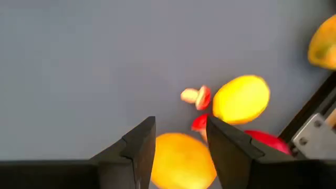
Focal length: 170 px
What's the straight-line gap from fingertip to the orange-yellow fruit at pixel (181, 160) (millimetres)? 72
